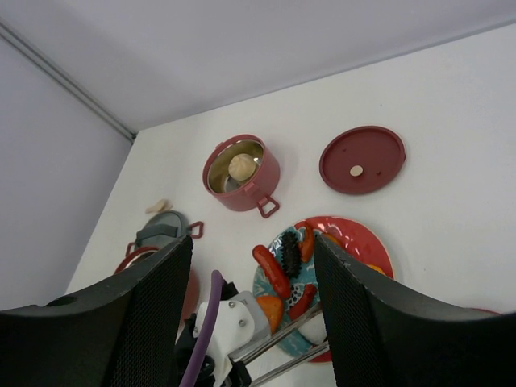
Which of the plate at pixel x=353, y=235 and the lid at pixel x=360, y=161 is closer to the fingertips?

That would be the plate.

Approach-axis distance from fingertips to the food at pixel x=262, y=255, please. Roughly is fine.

Roughly 7 inches ahead of the tips.

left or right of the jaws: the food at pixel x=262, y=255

Right, that's it.

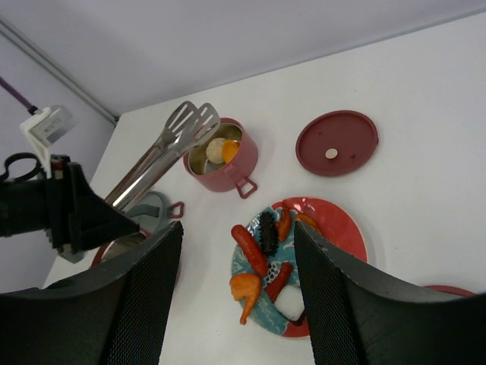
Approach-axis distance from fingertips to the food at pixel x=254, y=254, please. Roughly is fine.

Roughly 5 inches ahead of the tips.

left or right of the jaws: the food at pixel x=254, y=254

Right, that's it.

